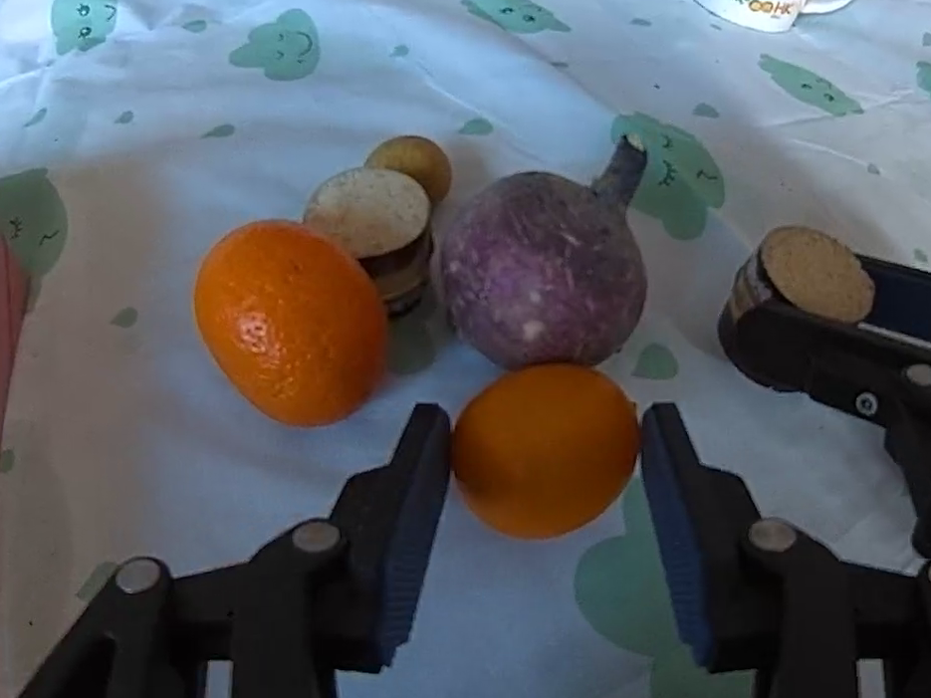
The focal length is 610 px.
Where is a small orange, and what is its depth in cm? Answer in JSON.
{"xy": [545, 449], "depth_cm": 10.8}
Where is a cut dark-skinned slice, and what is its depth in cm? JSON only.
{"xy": [372, 217], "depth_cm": 14.6}
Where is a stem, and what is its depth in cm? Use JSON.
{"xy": [621, 171], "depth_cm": 13.2}
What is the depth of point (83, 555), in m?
0.097
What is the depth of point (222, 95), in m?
0.221
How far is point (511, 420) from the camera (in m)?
0.111
